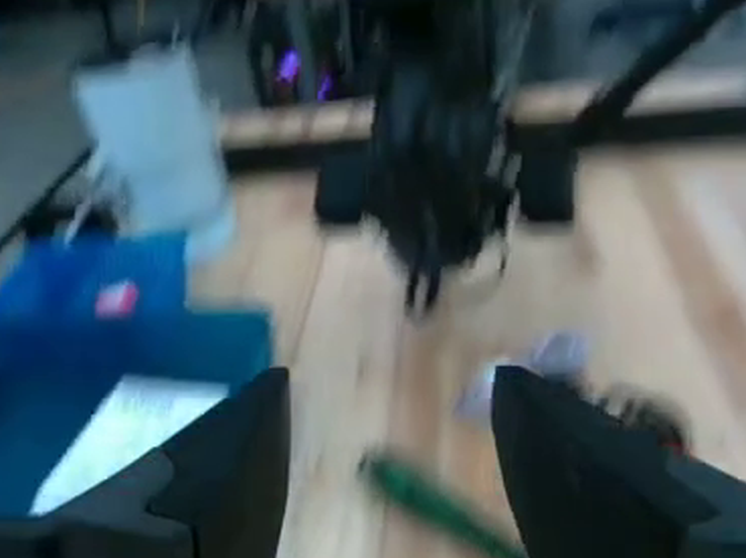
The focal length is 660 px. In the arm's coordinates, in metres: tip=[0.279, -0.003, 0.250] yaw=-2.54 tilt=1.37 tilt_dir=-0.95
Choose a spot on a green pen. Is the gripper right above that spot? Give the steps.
Green pen: pixel (445, 508)
Spot straight below the gripper: below the image
Error right in the image ≈ 0.022 m
Error up in the image ≈ 0.164 m
Image right, in the arm's axes = (cos(yaw), sin(yaw)) = (cos(-2.54), sin(-2.54)) = (-0.824, -0.566)
Image up, in the arm's axes = (-sin(yaw), cos(yaw)) = (0.566, -0.824)
Move = error right × image right + error up × image up = 0.022 × (-0.824, -0.566) + 0.164 × (0.566, -0.824) = (0.075, -0.148) m
Goal = tip + move = (0.279, -0.003) + (0.075, -0.148) = (0.354, -0.151) m
Length of the move = √(0.075² + (-0.148)²) = 0.166 m
Lined up (within 0.02 m)? 0.166 ≥ 0.02, so no
